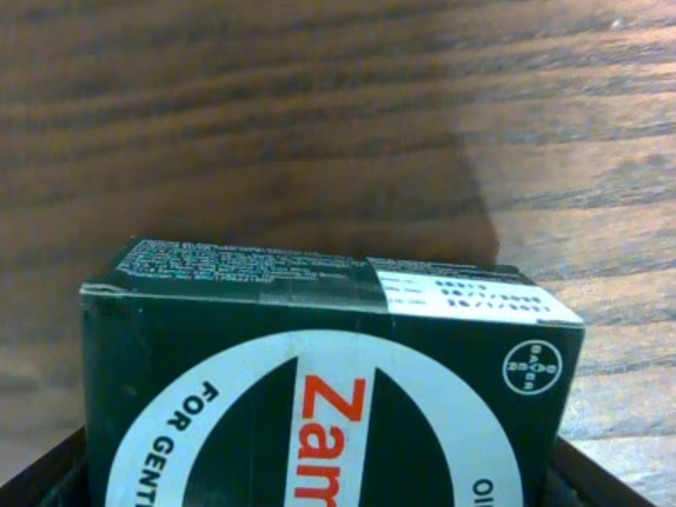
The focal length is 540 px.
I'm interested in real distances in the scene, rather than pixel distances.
Between pixel (x=324, y=379) and pixel (x=621, y=351), how far is it? Use a full sentence.
Answer:
The distance from pixel (x=621, y=351) to pixel (x=324, y=379) is 6.7 cm.
How far is it from pixel (x=489, y=262) over to pixel (x=126, y=45)? Use a full sentence.
Answer:
Going straight from pixel (x=489, y=262) to pixel (x=126, y=45) covers 6.9 cm.
How far away from the viewer does pixel (x=625, y=376) sit? Use a full sentence.
Answer:
Seen from the camera, pixel (x=625, y=376) lies at a depth of 10.6 cm.
In this image, which is closer: pixel (x=623, y=70) or pixel (x=324, y=379)? Use a full sentence.
Answer:
Checking pixel (x=623, y=70) against pixel (x=324, y=379), the one with less depth is pixel (x=324, y=379).
Depth estimate for pixel (x=381, y=299), please. Use a full sentence.
Answer:
Looking through the camera, pixel (x=381, y=299) is about 6.9 cm away.
Not the pixel distance, the real one: how far is pixel (x=623, y=70) from pixel (x=381, y=299)? Use a full sentence.
Answer:
The distance from pixel (x=623, y=70) to pixel (x=381, y=299) is 5.8 cm.
How much distance separates the camera from pixel (x=621, y=351)? Use a full sentence.
Answer:
The camera sees pixel (x=621, y=351) at a depth of 10.5 cm.
distance camera pixel (x=126, y=45)
Use a full sentence.
Answer:
Pixel (x=126, y=45) has a depth from the camera of 7.8 cm.
